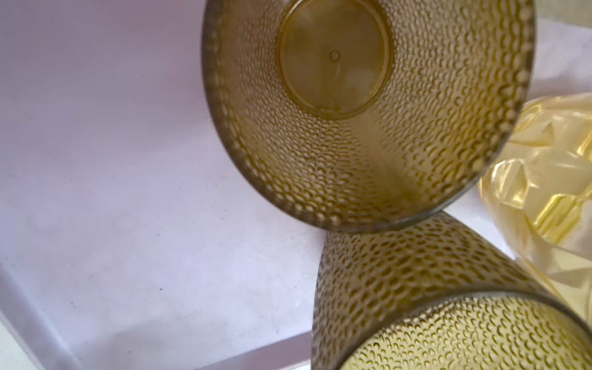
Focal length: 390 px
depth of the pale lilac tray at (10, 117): 6.4 in
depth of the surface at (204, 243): 7.2 in
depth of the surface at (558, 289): 4.2 in
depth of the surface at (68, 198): 6.8 in
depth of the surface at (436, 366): 5.5 in
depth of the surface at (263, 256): 7.3 in
